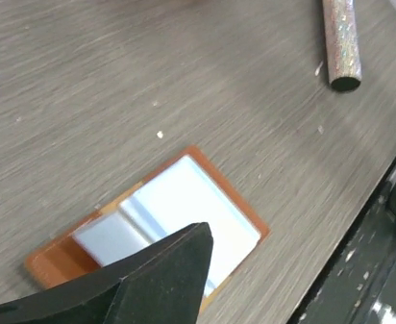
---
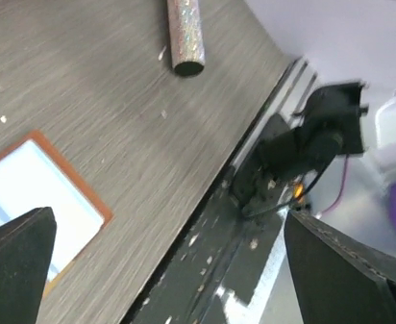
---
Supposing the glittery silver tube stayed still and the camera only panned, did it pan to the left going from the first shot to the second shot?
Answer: No
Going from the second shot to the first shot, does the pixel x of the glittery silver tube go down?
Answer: No
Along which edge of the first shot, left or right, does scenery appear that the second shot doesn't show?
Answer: Left
